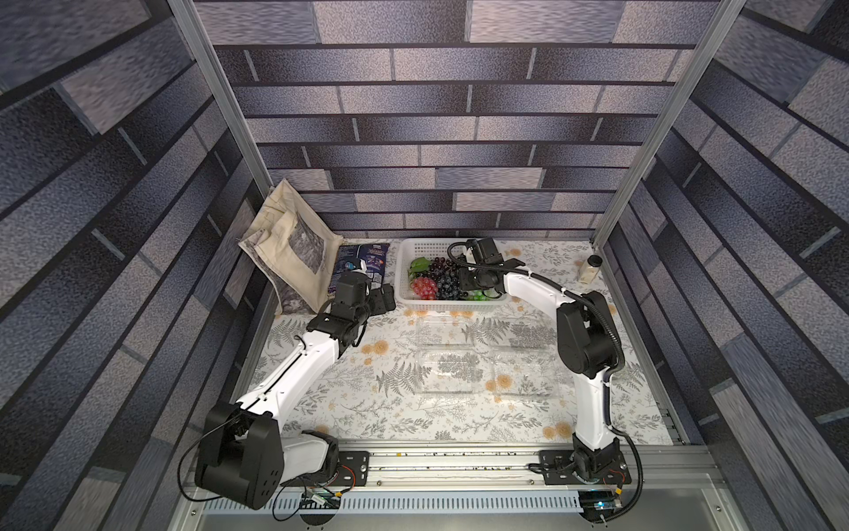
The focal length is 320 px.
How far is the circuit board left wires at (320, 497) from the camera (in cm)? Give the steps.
Physical size ~ 9.0 cm
Endpoints: (300, 496), (340, 498)
Size in the image = sqrt((340 - 300)**2 + (498 - 496)**2) = 40 px
Depth = focal length * physical size / size in the image = 320 * 9.0 / 40 = 72.0 cm
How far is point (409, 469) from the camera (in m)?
0.772
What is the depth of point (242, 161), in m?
0.968
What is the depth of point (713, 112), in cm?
76.4
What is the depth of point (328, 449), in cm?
65.3
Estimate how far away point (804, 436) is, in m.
0.581
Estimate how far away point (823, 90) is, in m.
0.544
